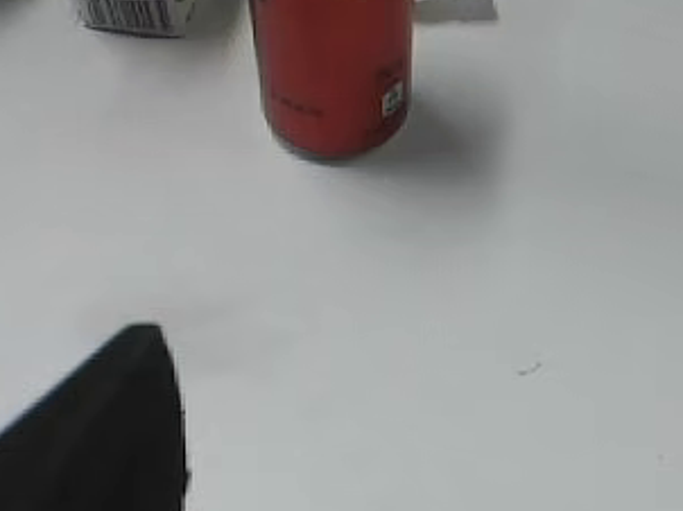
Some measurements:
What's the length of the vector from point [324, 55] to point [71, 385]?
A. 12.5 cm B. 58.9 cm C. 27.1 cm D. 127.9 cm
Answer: C
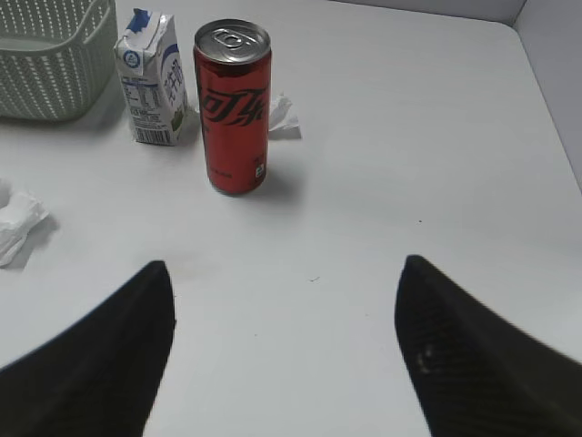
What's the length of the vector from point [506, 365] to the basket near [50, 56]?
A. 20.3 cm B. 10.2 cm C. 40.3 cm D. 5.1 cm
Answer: C
